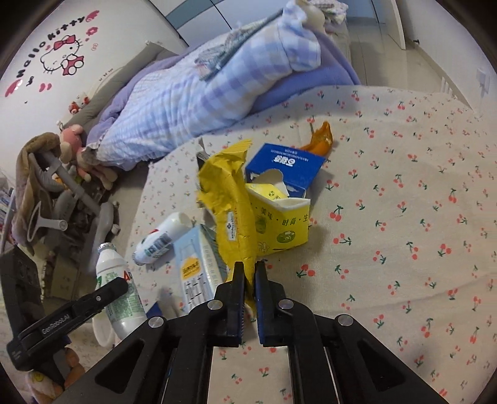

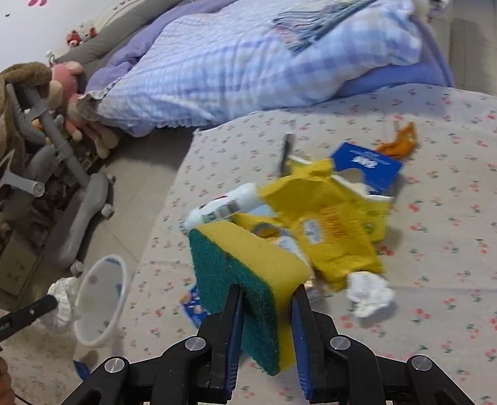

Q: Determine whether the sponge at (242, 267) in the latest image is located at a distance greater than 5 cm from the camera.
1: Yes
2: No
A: 1: Yes
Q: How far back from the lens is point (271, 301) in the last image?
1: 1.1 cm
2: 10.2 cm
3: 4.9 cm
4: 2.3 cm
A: 2: 10.2 cm
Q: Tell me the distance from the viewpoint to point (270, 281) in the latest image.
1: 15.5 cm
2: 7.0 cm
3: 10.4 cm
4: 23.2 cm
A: 3: 10.4 cm
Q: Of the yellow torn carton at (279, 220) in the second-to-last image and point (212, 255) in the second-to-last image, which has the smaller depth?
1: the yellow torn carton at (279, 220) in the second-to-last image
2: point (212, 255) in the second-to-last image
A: 1: the yellow torn carton at (279, 220) in the second-to-last image
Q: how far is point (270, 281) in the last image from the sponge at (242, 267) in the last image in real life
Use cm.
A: 1.7 cm
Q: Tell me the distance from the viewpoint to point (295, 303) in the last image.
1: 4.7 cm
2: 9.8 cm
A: 2: 9.8 cm
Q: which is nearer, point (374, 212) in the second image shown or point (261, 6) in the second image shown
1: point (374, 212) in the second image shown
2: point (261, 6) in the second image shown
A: 1: point (374, 212) in the second image shown
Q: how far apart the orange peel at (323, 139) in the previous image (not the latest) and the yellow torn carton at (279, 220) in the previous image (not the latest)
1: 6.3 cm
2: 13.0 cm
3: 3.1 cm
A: 2: 13.0 cm
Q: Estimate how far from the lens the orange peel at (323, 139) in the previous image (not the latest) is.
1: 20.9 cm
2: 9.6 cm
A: 1: 20.9 cm
